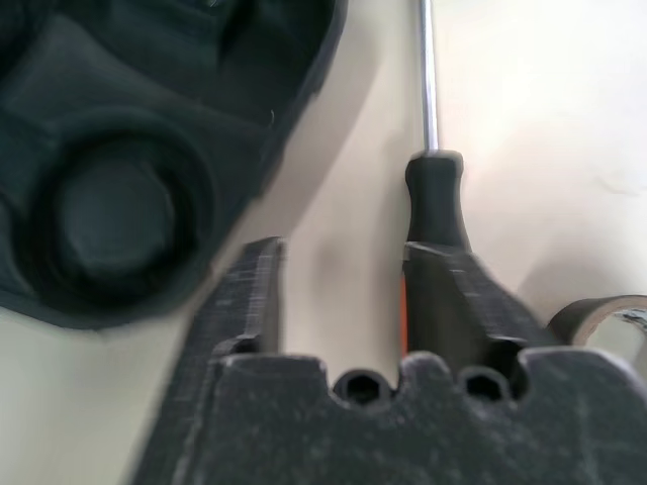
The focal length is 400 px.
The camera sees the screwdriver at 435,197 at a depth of 5 in.
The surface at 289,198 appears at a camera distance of 6 in.
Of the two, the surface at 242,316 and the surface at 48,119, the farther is the surface at 48,119.
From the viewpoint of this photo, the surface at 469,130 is 6 in away.
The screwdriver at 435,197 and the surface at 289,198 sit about 2 in from each other.
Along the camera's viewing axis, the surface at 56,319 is 4 in out.
